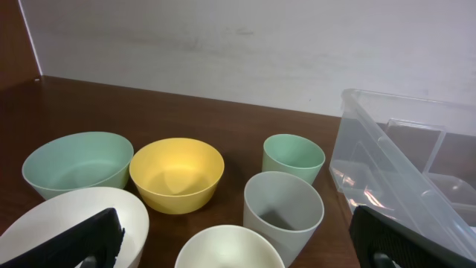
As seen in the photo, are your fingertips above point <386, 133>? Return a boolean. False.
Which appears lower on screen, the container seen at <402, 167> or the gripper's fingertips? The gripper's fingertips.
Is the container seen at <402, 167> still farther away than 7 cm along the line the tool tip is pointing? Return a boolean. True
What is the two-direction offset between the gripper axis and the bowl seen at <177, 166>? 9.4 cm to the left, 13.4 cm down.
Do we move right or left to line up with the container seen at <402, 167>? Right.
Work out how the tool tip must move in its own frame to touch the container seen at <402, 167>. 14.6 cm to the right, 4.8 cm down, 10.8 cm forward.
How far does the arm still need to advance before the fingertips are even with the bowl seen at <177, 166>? 23.9 cm.
